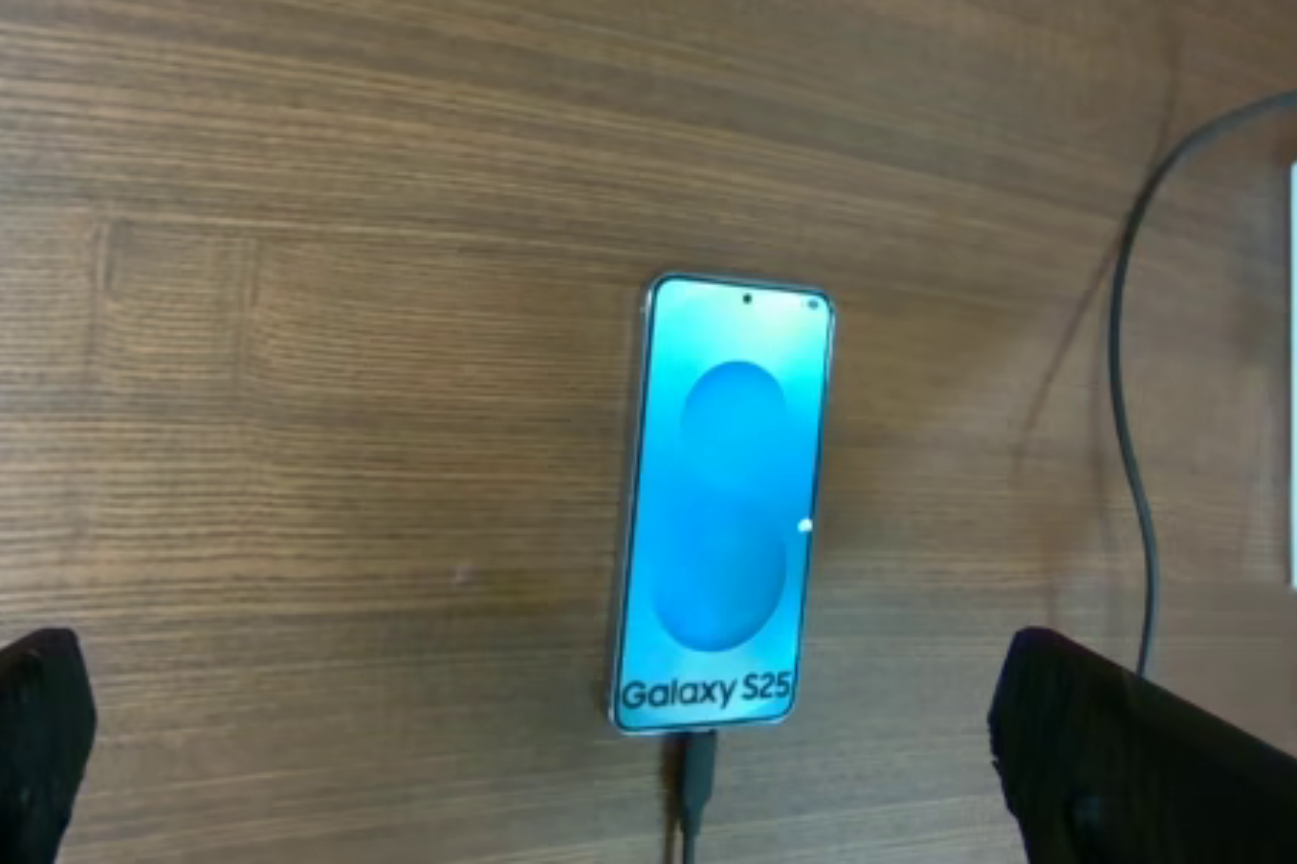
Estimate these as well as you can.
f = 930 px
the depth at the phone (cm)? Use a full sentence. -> The z-distance from the camera to the phone is 30.1 cm.
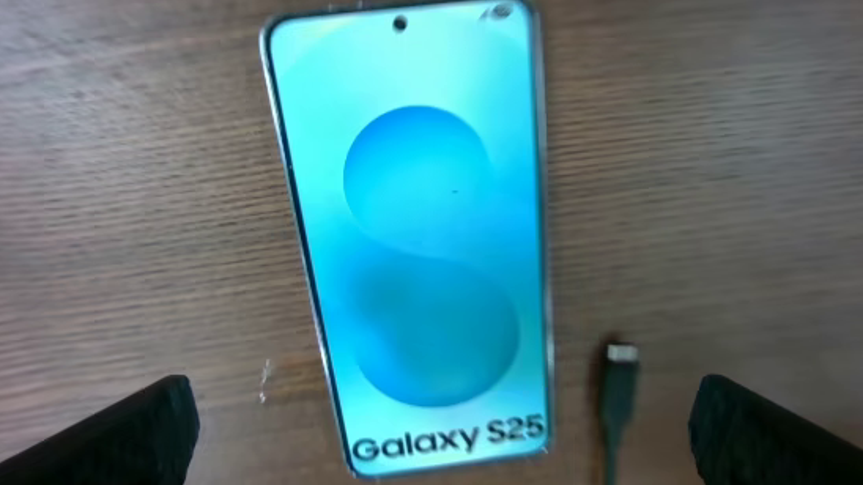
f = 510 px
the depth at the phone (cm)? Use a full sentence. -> The z-distance from the camera to the phone is 13.3 cm.
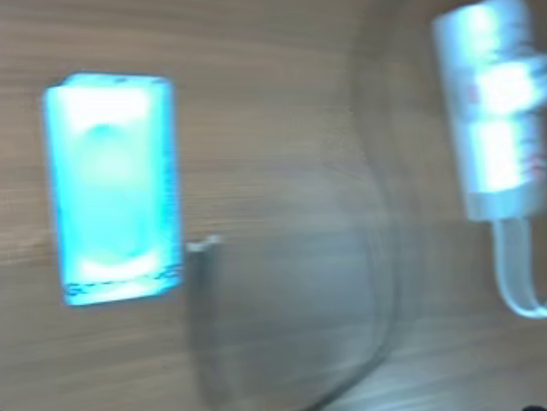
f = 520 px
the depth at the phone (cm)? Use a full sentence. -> The z-distance from the camera to the phone is 35.1 cm.
